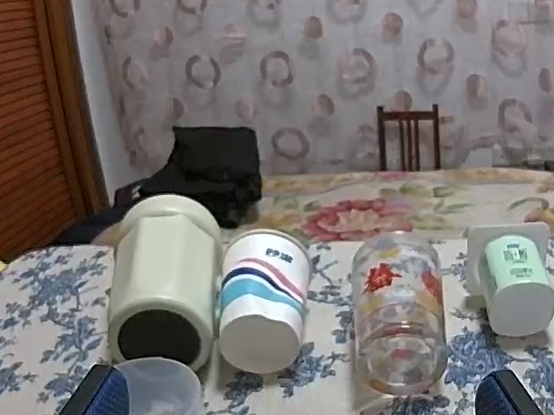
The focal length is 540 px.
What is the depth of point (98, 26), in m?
2.184
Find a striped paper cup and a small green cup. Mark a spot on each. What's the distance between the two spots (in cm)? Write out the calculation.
Striped paper cup: pixel (262, 302), depth ~ 33.3 cm
Small green cup: pixel (517, 284), depth ~ 32.6 cm
Gap across the image ~ 16.2 cm
Depth gap = 33.3 - 32.6 = 0.7 cm
Distance = sqrt(gap across the image**2 + depth gap**2) = sqrt(16.2**2 + 0.7**2) = 16.2 cm
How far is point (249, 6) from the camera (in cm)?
205.6
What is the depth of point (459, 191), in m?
1.358
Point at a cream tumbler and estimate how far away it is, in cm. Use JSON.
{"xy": [159, 284], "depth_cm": 33.1}
